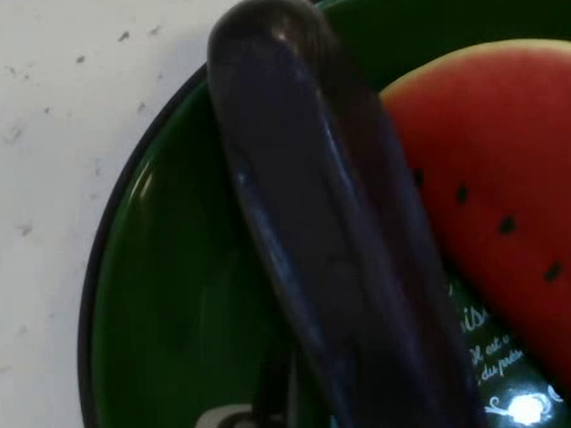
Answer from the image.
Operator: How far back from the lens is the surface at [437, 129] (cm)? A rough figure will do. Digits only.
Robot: 23
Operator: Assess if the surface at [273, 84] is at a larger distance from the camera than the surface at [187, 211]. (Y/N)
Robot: N.
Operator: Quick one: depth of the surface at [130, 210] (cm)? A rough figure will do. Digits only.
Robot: 23
